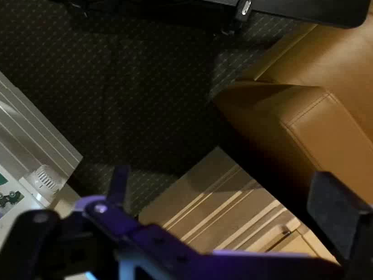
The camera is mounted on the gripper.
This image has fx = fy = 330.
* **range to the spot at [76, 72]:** 1200 mm
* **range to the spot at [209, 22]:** 1181 mm
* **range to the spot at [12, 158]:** 676 mm
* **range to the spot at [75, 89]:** 1210 mm
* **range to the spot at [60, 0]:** 1144 mm
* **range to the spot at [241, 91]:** 896 mm
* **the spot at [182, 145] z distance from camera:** 1283 mm
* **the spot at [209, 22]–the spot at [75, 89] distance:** 540 mm
